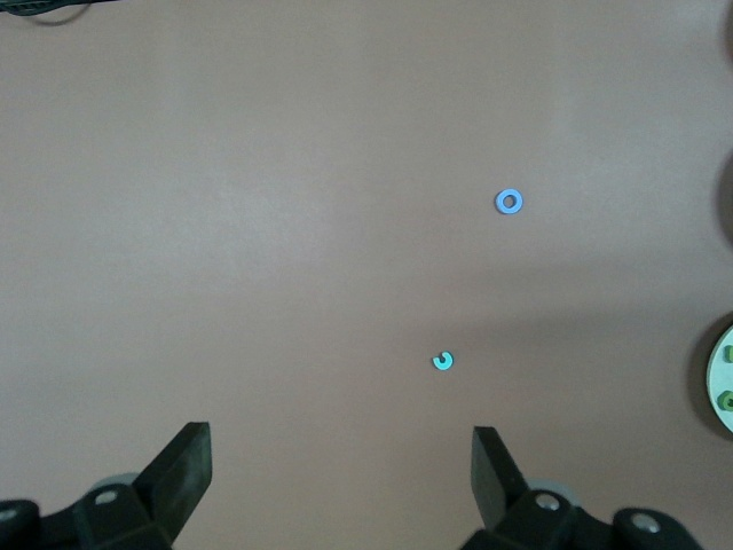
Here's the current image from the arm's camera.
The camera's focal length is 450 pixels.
Operator: Give me the depth of the spot at pixel (576, 188). Use a full sentence.
Robot: The distance from the camera to the spot at pixel (576, 188) comes out to 59.7 centimeters.
Operator: what depth is the spot at pixel (435, 26) at
Use a full sentence.
Robot: The distance from the camera to the spot at pixel (435, 26) comes out to 58.5 centimeters.
Operator: Length of the straight line joining the spot at pixel (454, 385) and the spot at pixel (576, 188)? Use a full sentence.
Robot: The spot at pixel (454, 385) and the spot at pixel (576, 188) sit about 31.7 centimeters from each other.
Operator: Camera distance of the spot at pixel (679, 311)? Use a full sentence.
Robot: As far as I can tell, the spot at pixel (679, 311) is 60.7 centimeters from the camera.
Operator: Could you estimate how far the spot at pixel (47, 209) is from the camera? Use a full sentence.
Robot: The camera sees the spot at pixel (47, 209) at a depth of 61.5 centimeters.
Operator: Distance of the spot at pixel (660, 117) from the lens? Use a full sentence.
Robot: The spot at pixel (660, 117) lies at roughly 58.7 centimeters from the camera.
Operator: For this image, determine the depth of the spot at pixel (423, 410). Use a full sentence.
Robot: The spot at pixel (423, 410) appears at a camera distance of 62.6 centimeters.
